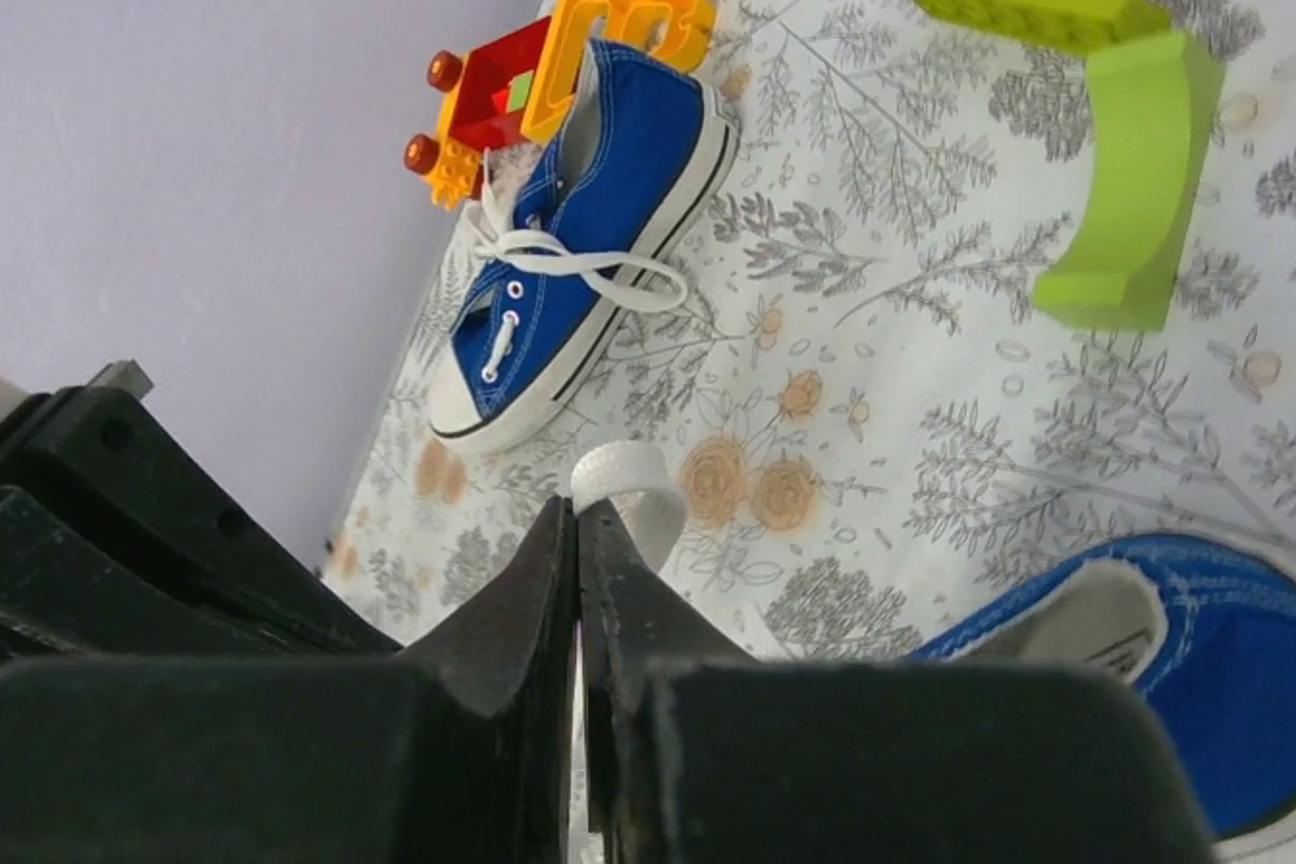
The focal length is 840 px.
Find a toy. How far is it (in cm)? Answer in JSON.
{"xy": [1102, 290], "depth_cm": 21.5}
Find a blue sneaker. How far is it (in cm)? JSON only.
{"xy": [1198, 618], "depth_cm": 14.0}
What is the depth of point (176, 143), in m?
0.633
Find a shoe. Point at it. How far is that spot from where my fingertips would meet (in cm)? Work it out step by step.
Where the fingertips would meet: pixel (579, 513), depth ≈ 14.9 cm
Shoe: pixel (635, 161), depth ≈ 38.6 cm
Ahead = object depth − fingertip depth = 38.6 − 14.9 = 23.7 cm
Right of the fingertips ≈ 2.4 cm
Down from the fingertips ≈ -13.4 cm
Straight-line distance = √(ahead² + right² + down²) = √(23.7² + 2.4² + (-13.4)²) = 27.3 cm
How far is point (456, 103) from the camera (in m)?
0.585
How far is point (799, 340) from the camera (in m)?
0.330
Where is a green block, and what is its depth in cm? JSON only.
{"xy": [523, 81], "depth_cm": 53.6}
